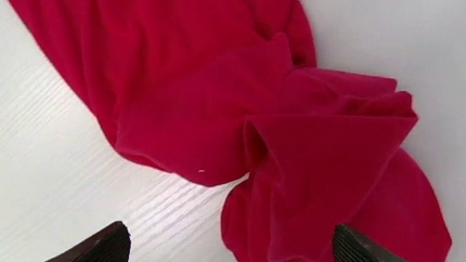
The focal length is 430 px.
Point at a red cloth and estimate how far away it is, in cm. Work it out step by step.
Pixel: (171, 22)
Edges: (117, 149), (306, 20)
Size in the image = sqrt((306 - 117)^2 + (149 - 20)^2) = 229 px
Actual size: about 14.8 cm
Distance from the camera = focal length * actual size / size in the image = 430 * 14.8 / 229 = 27.8 cm
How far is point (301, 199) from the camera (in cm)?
19.6
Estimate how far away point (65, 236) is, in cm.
31.9
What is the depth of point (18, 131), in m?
0.316
